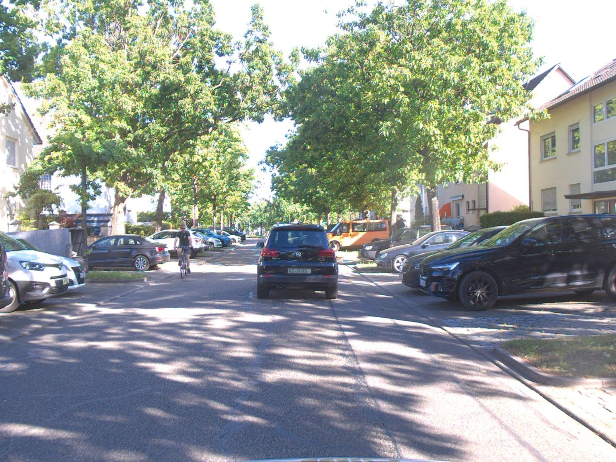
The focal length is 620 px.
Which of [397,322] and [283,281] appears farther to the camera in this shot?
[283,281]

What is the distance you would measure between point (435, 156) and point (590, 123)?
998 cm

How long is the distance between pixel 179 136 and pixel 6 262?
53.6 feet

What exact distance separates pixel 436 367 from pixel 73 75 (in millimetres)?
17810

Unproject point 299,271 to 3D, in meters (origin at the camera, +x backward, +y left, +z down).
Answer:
(-13.07, 0.18, 0.81)

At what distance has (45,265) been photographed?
13.1 meters

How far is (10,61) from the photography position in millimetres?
8714

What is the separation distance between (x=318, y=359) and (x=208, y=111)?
2005cm

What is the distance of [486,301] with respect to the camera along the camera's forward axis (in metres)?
11.6

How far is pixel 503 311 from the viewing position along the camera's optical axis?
444 inches

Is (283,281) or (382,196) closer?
(283,281)

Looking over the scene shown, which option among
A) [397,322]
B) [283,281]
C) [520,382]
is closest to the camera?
[520,382]

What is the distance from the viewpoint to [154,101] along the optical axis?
27.0m

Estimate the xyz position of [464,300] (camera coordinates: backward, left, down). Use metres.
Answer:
(-11.72, -2.95, 1.25)

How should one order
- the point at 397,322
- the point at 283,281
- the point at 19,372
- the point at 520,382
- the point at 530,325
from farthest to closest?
the point at 283,281 → the point at 397,322 → the point at 530,325 → the point at 19,372 → the point at 520,382

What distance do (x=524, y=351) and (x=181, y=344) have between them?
4497 millimetres

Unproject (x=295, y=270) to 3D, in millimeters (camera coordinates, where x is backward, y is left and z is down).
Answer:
(-13147, 257, 797)

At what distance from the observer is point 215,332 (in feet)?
30.8

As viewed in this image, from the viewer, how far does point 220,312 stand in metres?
11.9

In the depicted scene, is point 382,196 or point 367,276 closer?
point 367,276

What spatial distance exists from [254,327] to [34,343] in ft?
10.7

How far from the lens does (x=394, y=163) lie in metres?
24.9

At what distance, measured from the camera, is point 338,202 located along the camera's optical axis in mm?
54630
